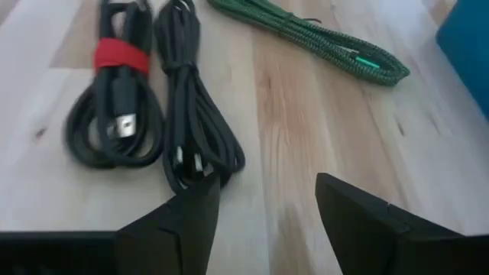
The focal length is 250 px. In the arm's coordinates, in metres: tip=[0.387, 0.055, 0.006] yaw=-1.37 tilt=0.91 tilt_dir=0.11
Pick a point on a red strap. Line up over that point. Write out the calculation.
Red strap: pixel (116, 53)
Where the gripper would land: (260, 197)
Gap right in the picture ≈ -0.081 m
Gap up in the picture ≈ 0.069 m
Picture right, in the arm's axes = (cos(yaw), sin(yaw)) = (cos(-1.37), sin(-1.37)) = (0.199, -0.980)
Picture up, in the arm's axes = (-sin(yaw), cos(yaw)) = (0.980, 0.199)
Move = gap right × picture right + gap up × picture up = -0.081 × (0.199, -0.980) + 0.069 × (0.980, 0.199) = (0.052, 0.093) m
New position = tip + move = (0.387, 0.055) + (0.052, 0.093) = (0.439, 0.148) m
Distance to move = √(0.052² + 0.093²) = 0.107 m
Lined up before the move (within 0.02 m)? 0.107 ≥ 0.02, so no
